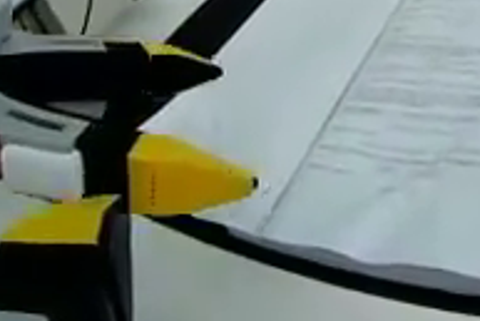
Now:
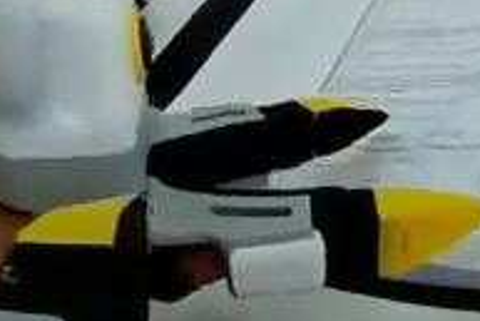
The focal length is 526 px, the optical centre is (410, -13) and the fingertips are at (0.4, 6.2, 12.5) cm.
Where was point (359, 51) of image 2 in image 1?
[379, 62]
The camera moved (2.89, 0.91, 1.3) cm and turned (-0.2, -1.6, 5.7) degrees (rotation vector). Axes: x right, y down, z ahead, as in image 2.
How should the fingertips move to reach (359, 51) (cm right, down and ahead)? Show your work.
Match in image 1: (379, 62)
Lens distortion: small
With the camera's turn undone = (379, 62) rotated by (0.2, 1.6, -5.7) degrees = (401, 62)
Disparity in x = 401 - 359 = 42 px
Pixels from centre = 401 - 410 = -9 px
Depth = (focal length * move right - pixels from centre * move ahead) / disparity = (526 * 2.89 - (-9) * 1.3) / 42 = (1520.14 - (-11.7)) / 42 = 1531.84 / 42 = 36.5 cm
Right of the camera = (x - centre x) * depth / focal length = (359 - 410) * 36.5 / 526 = -3.5 cm
Down from the camera = (y - centre y) * depth / focal length = (51 - (-13)) * 36.5 / 526 = 4.4 cm
From the fingertips = (right, down, depth) - fingertips = (-3.5, 4.4, 36.5) - (0.4, 6.2, 12.5) = (-3.9, -1.8, 24.0) cm
If I closed now, would that point be between the fingertips? no
